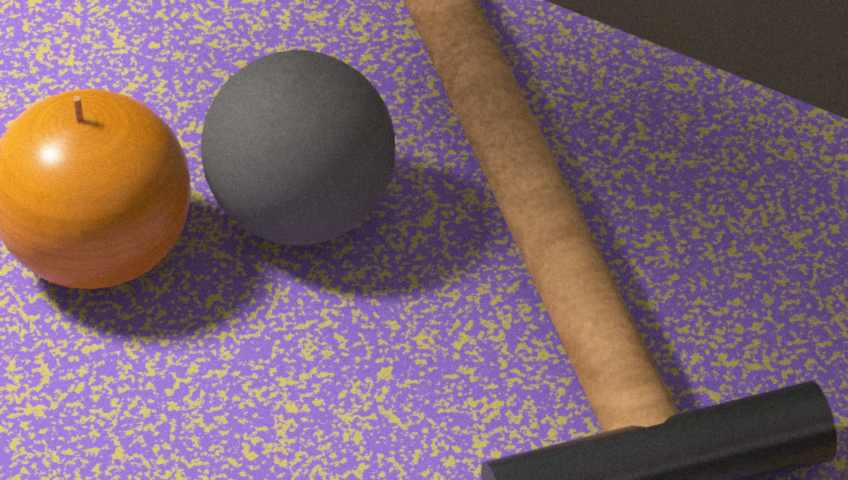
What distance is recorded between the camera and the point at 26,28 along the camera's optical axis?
1.045m

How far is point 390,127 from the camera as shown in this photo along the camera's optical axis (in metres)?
0.942

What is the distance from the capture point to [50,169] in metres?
0.908

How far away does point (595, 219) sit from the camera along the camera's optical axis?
97.1 centimetres

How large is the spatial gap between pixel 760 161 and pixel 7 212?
26.9 cm

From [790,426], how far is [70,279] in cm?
24.4

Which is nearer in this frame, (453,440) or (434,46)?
(453,440)

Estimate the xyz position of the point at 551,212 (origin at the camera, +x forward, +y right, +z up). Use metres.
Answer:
(0.938, 0.043, 0.009)

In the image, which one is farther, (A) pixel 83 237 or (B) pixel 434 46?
(B) pixel 434 46

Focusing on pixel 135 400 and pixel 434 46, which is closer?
pixel 135 400

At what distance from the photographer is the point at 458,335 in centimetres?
93.4

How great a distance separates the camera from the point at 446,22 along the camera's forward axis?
1.007m

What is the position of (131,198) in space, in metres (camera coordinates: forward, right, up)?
(0.911, -0.096, 0.014)

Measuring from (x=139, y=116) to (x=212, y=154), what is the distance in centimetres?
2.8

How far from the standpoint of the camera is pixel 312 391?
917 millimetres

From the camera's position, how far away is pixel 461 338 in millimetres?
933

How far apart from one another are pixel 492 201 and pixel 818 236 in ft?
0.376
